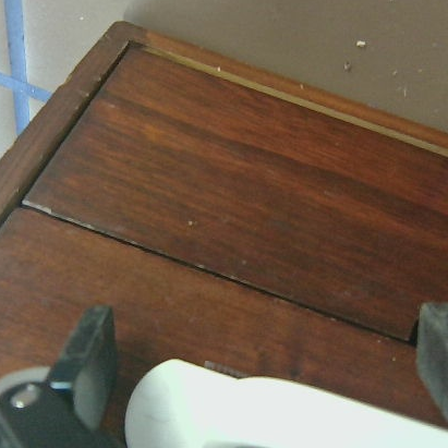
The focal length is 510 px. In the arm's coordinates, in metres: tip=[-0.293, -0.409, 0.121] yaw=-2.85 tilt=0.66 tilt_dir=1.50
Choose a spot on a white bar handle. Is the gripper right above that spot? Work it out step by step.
White bar handle: pixel (276, 416)
Where the gripper would land: (325, 78)
Gap right in the picture ≈ 0.010 m (measured parallel to the ground, though from here the point appears left of the landing spot)
Gap up in the picture ≈ -0.012 m
Picture right, in the arm's axes = (cos(yaw), sin(yaw)) = (cos(-2.85), sin(-2.85)) = (-0.958, -0.287)
Picture up, in the arm's axes = (-sin(yaw), cos(yaw)) = (0.287, -0.958)
Move = gap right × picture right + gap up × picture up = 0.010 × (-0.958, -0.287) + (-0.012) × (0.287, -0.958) = (-0.013, 0.009) m
New position = tip + move = (-0.293, -0.409) + (-0.013, 0.009) = (-0.306, -0.400) m
Distance to move = √((-0.013)² + 0.009²) = 0.016 m
Lined up (within 0.02 m)? 0.016 < 0.02, so yes
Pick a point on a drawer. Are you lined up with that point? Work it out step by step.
Drawer: pixel (69, 285)
Where the gripper would land: (325, 78)
Gap right in the picture ≈ -0.059 m
Gap up in the picture ≈ 0.007 m (measured parallel to the ground, though from here the point appears below the landing spot)
Picture right, in the arm's axes = (cos(yaw), sin(yaw)) = (cos(-2.85), sin(-2.85)) = (-0.958, -0.287)
Picture up, in the arm's axes = (-sin(yaw), cos(yaw)) = (0.287, -0.958)
Move = gap right × picture right + gap up × picture up = -0.059 × (-0.958, -0.287) + 0.007 × (0.287, -0.958) = (0.059, 0.010) m
New position = tip + move = (-0.293, -0.409) + (0.059, 0.010) = (-0.234, -0.399) m
Distance to move = √(0.059² + 0.010²) = 0.060 m
Lined up (within 0.02 m)? 0.060 ≥ 0.02, so no
